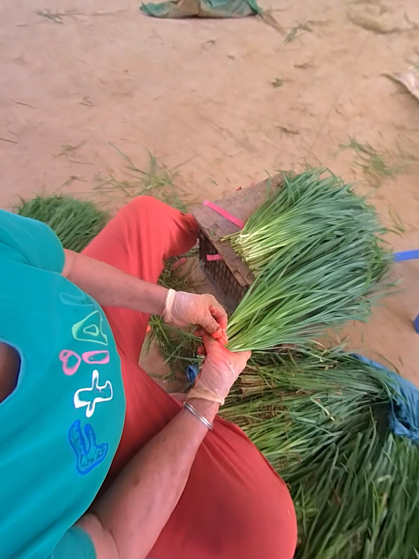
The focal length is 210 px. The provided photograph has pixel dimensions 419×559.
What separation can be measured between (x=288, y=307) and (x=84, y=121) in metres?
1.677

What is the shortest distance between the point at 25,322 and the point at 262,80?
2.084m

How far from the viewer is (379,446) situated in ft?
1.920

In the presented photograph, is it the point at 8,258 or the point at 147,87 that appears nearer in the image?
the point at 8,258

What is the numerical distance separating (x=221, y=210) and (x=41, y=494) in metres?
0.647

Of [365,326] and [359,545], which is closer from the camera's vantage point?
[359,545]

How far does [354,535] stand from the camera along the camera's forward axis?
0.470m

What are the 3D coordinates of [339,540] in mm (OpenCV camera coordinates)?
(289, 579, 473)

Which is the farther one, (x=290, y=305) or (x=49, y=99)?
(x=49, y=99)

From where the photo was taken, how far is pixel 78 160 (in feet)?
3.910

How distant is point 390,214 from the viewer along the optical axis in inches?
39.71

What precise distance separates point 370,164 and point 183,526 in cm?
161.8

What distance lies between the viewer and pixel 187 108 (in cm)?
139.8

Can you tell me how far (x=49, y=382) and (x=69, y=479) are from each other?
0.283ft

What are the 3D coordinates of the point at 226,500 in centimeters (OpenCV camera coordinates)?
(2.2, 29.6, 28.6)

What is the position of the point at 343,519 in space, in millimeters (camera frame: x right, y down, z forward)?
(309, 554, 492)

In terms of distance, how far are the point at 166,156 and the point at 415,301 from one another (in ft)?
4.499

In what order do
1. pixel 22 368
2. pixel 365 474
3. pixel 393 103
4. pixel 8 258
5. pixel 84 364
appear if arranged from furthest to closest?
pixel 393 103 > pixel 365 474 > pixel 84 364 > pixel 8 258 > pixel 22 368

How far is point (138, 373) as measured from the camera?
41.1cm

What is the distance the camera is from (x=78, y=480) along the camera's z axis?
19.9 centimetres

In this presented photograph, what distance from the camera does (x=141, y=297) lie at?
1.291ft

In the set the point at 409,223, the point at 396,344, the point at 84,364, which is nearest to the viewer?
the point at 84,364

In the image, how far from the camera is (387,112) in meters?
1.435
